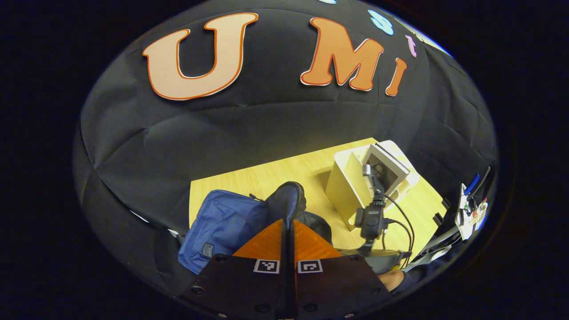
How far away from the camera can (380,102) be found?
562 millimetres

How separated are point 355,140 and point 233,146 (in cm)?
68.1

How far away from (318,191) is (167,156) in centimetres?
61.7

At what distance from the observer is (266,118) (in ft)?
1.509

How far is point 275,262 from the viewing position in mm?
64

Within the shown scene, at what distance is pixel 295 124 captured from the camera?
1.728ft

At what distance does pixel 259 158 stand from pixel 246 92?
1.077 feet

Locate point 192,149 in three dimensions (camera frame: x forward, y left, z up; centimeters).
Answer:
(44.3, 33.3, 6.0)

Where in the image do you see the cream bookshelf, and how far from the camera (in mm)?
(344, 189), 412 mm

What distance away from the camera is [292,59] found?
30.1 cm

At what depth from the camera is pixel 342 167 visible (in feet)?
1.602

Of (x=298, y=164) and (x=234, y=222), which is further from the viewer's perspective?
(x=298, y=164)

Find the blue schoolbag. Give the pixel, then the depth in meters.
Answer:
(218, 224), 0.342 meters

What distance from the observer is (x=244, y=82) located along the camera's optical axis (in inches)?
12.86

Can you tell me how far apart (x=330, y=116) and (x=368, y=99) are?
23.8 centimetres

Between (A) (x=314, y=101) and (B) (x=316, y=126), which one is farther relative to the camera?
(B) (x=316, y=126)

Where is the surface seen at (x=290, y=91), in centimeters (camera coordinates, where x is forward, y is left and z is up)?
(39.8, -2.3, 25.8)

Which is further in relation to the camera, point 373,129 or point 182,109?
point 373,129

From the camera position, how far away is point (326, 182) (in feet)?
1.942
